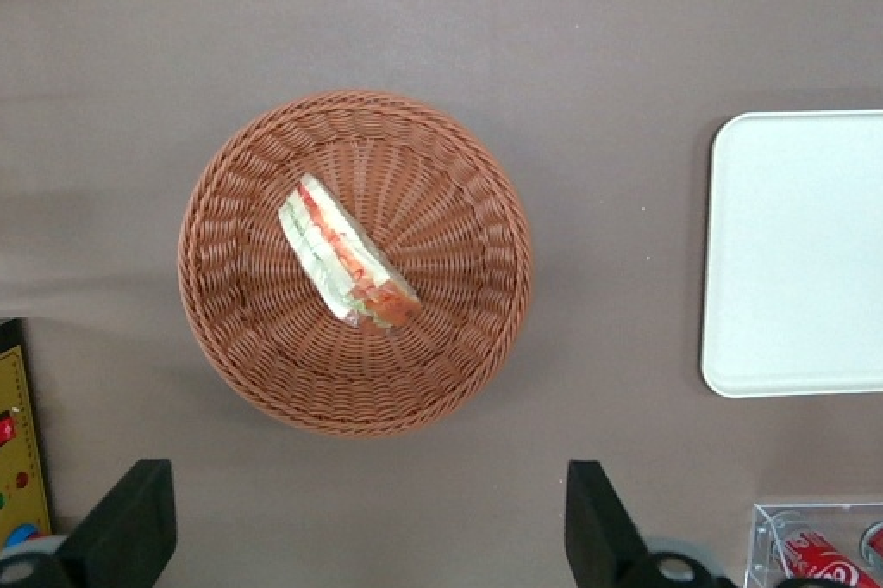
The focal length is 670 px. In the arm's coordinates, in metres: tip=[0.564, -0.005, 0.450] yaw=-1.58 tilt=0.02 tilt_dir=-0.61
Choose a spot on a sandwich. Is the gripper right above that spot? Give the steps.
Sandwich: pixel (345, 254)
Going straight down, the gripper lands at: (402, 245)
Error right in the image ≈ -0.041 m
Error up in the image ≈ 0.006 m
Image right, in the arm's axes = (cos(yaw), sin(yaw)) = (cos(-1.58), sin(-1.58)) = (-0.009, -1.000)
Image up, in the arm's axes = (-sin(yaw), cos(yaw)) = (1.000, -0.009)
Move = error right × image right + error up × image up = -0.041 × (-0.009, -1.000) + 0.006 × (1.000, -0.009) = (0.006, 0.041) m
Target = tip + move = (0.564, -0.005) + (0.006, 0.041) = (0.570, 0.036) m
Length of the move = √(0.006² + 0.041²) = 0.041 m
Lined up (within 0.02 m)? 0.041 ≥ 0.02, so no
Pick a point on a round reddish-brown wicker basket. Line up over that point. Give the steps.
Round reddish-brown wicker basket: pixel (231, 335)
Going straight down, the gripper lands at: (402, 245)
Error right in the image ≈ -0.148 m
Error up in the image ≈ -0.073 m
Image right, in the arm's axes = (cos(yaw), sin(yaw)) = (cos(-1.58), sin(-1.58)) = (-0.009, -1.000)
Image up, in the arm's axes = (-sin(yaw), cos(yaw)) = (1.000, -0.009)
Move = error right × image right + error up × image up = -0.148 × (-0.009, -1.000) + (-0.073) × (1.000, -0.009) = (-0.072, 0.149) m
Target = tip + move = (0.564, -0.005) + (-0.072, 0.149) = (0.492, 0.144) m
Length of the move = √((-0.072)² + 0.149²) = 0.165 m
Lined up before moving (within 0.02 m)? 0.165 ≥ 0.02, so no
